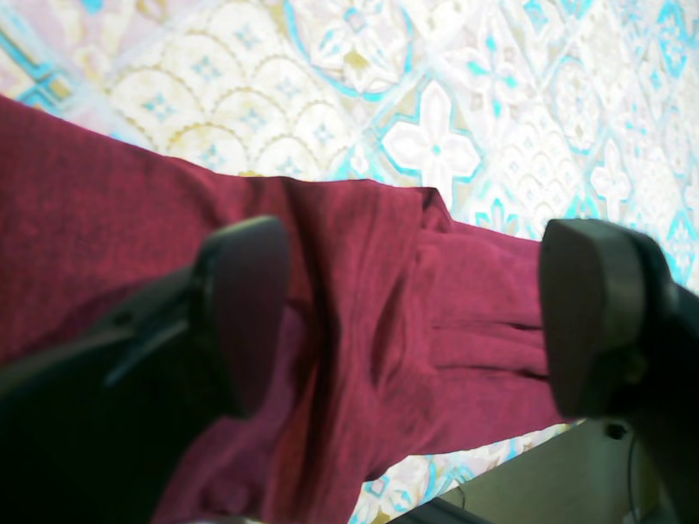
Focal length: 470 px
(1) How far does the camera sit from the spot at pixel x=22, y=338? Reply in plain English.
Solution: Around 180 mm.
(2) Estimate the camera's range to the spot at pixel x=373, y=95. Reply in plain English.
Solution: The spot at pixel x=373, y=95 sits about 276 mm away.
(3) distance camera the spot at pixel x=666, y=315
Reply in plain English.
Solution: It's about 66 mm away.
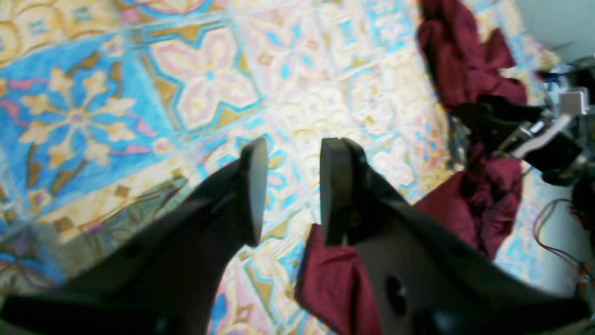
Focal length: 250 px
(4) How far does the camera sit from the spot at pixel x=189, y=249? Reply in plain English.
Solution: Around 69 mm.
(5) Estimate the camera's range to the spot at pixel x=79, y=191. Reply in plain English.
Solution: The spot at pixel x=79, y=191 sits about 154 mm away.
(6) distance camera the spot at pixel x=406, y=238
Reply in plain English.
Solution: It's about 68 mm away.
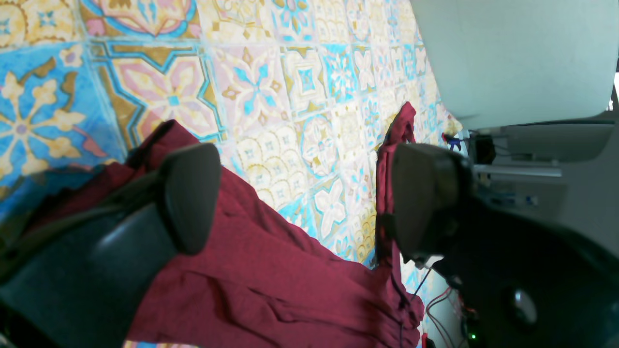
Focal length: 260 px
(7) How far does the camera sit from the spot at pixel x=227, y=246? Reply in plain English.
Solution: Around 223 mm.
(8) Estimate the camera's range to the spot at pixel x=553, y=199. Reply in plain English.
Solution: The spot at pixel x=553, y=199 sits about 1836 mm away.
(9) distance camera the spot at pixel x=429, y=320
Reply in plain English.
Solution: It's about 799 mm away.
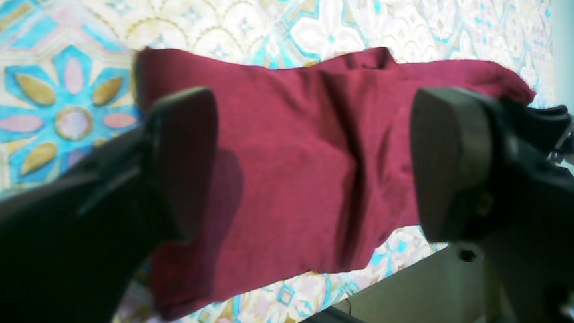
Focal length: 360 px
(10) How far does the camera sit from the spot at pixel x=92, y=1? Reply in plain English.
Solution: Around 193 mm.
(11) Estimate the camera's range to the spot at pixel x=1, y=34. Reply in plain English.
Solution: The spot at pixel x=1, y=34 sits about 173 mm away.
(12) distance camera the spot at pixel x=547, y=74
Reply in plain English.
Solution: It's about 655 mm away.
